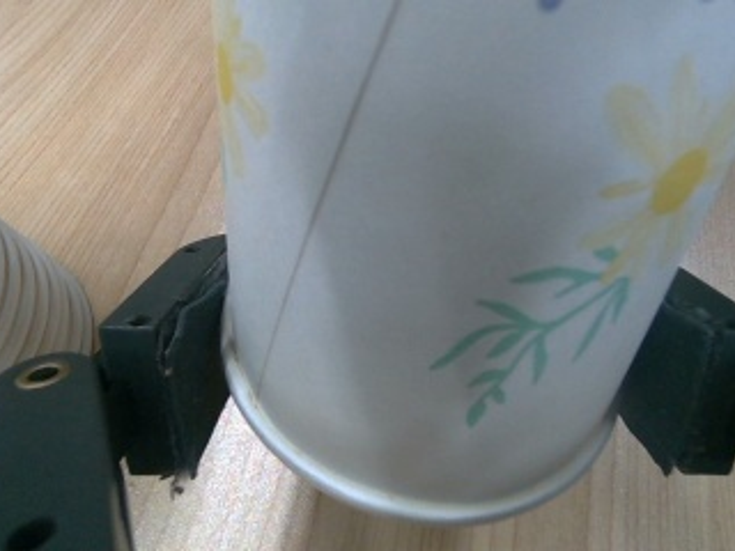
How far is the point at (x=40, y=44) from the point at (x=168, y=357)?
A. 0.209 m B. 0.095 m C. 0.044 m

A

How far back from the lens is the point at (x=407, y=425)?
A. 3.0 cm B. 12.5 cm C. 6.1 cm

C

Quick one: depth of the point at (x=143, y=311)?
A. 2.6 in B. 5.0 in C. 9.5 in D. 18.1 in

A

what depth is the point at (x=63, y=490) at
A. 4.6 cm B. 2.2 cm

A

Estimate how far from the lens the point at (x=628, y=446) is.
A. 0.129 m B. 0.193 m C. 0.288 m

A

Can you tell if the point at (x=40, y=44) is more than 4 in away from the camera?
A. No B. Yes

B

